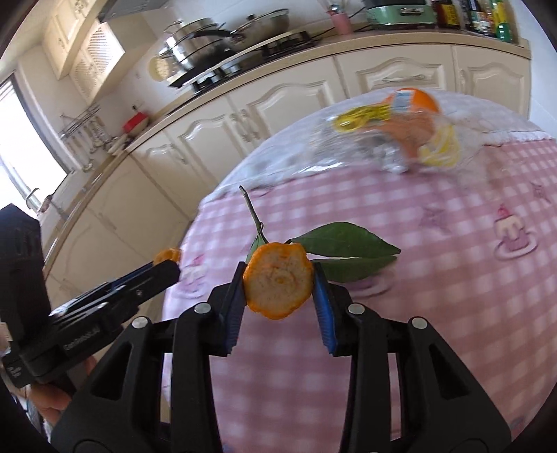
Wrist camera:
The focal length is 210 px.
Operator: Which of the spot at pixel 127,286 and the spot at pixel 152,142 is at the front, depth-wise?
Robot: Closer: the spot at pixel 127,286
Operator: does the camera sit more than 2000 mm from the spot at pixel 208,98
Answer yes or no.
Robot: No
Operator: Depth estimate for the spot at pixel 116,99, please.
Robot: Approximately 1315 mm.
Operator: Can you tell how far the spot at pixel 303,75 is from the camera?
Robot: Depth: 587 mm.
Operator: Q: distance between the spot at pixel 116,99 and the spot at pixel 286,228?
Robot: 2143 mm or so.
